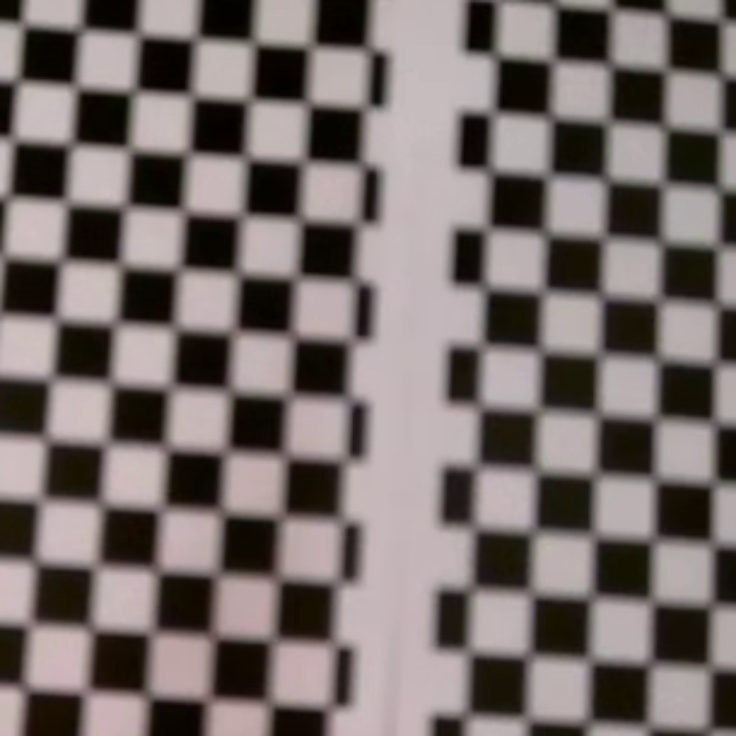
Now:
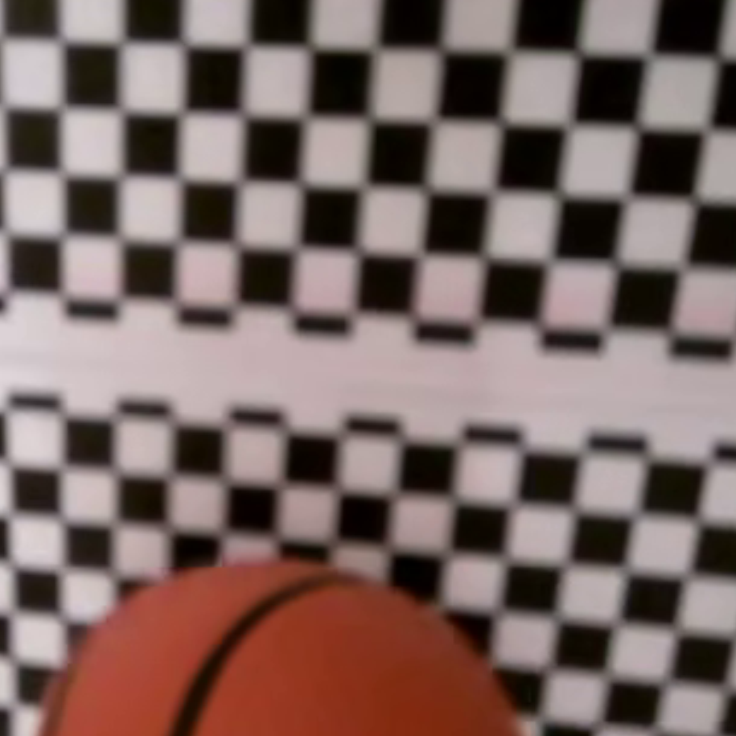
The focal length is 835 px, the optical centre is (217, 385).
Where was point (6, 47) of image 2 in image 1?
out of view
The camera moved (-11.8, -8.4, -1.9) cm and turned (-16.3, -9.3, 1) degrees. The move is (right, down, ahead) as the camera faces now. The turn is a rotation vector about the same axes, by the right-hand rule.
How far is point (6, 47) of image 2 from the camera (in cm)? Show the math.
Match in image 1: out of view, so can't triangulate
Depth by eye ≈ 10.3 cm
